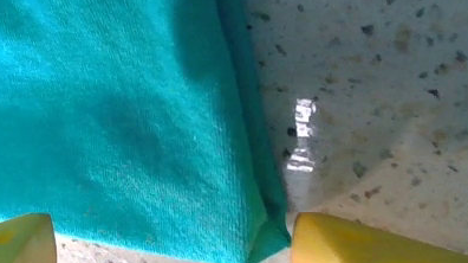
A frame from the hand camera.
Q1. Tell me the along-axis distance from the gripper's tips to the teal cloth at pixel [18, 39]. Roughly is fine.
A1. about 27 mm

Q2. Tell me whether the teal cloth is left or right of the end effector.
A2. left

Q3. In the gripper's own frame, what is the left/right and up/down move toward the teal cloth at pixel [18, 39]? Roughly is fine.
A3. left by 34 mm, up by 32 mm

